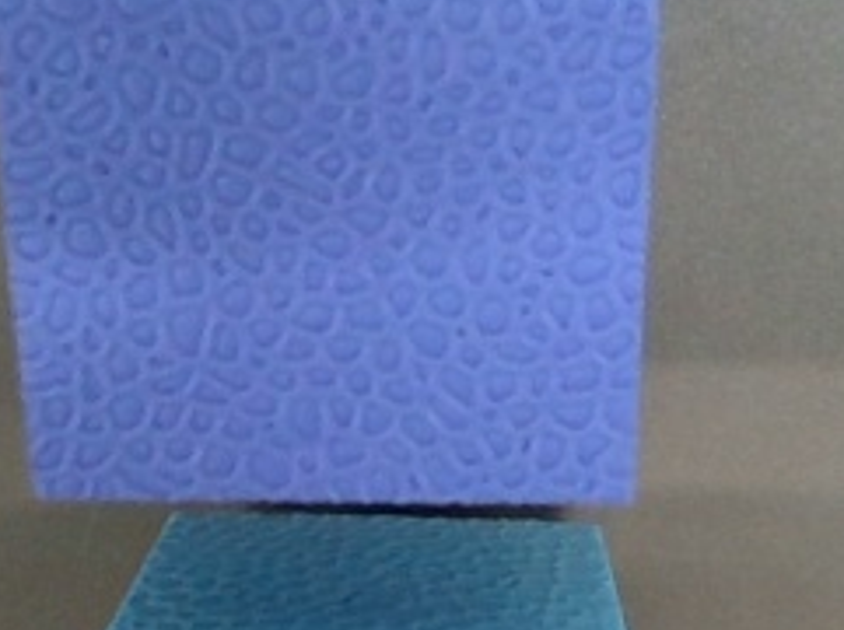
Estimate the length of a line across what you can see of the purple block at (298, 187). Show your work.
True size ~ 5.6 cm
Edges: (5, 187), (646, 187)
Apparent size = 646 - 5 = 641 px
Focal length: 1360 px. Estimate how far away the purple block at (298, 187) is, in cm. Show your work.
Depth = focal length * true size / apparent size = 1360 * 5.6 / 641 = 11.9 cm
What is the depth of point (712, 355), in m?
0.190
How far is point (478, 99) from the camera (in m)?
0.116
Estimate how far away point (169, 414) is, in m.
0.126
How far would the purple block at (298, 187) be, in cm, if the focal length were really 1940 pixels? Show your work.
Depth = focal length * true size / apparent size = 1940 * 5.6 / 641 = 16.9 cm
